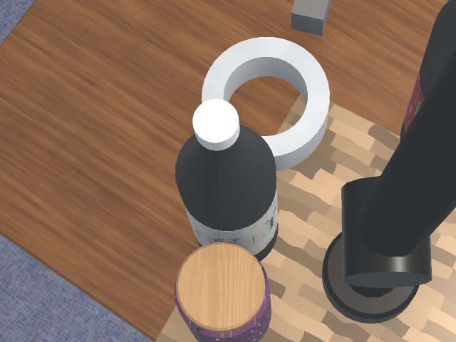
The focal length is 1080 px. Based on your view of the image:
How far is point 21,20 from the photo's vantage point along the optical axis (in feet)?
3.486

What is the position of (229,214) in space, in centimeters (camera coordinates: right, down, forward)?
(0.1, 3.2, 79.6)

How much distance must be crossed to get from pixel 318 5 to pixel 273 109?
0.106 m

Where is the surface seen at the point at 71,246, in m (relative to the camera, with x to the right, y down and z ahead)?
(-0.144, 0.070, 0.995)

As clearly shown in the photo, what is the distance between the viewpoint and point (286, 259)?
38.58 inches

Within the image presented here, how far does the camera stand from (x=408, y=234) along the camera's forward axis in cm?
70.2

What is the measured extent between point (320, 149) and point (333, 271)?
126 millimetres

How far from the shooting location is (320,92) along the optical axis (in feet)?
3.191

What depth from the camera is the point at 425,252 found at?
0.782 meters

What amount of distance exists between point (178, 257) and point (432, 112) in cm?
48.8

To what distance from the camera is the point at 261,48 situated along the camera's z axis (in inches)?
38.88

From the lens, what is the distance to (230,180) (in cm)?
76.7

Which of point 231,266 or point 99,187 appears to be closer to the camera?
point 231,266

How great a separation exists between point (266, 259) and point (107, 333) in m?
0.680

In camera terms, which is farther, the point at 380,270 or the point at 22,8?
the point at 22,8

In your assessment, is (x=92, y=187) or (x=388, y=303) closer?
(x=388, y=303)

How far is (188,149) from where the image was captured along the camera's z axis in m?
0.794

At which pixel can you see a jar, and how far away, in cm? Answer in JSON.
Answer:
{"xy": [224, 294], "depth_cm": 84.0}
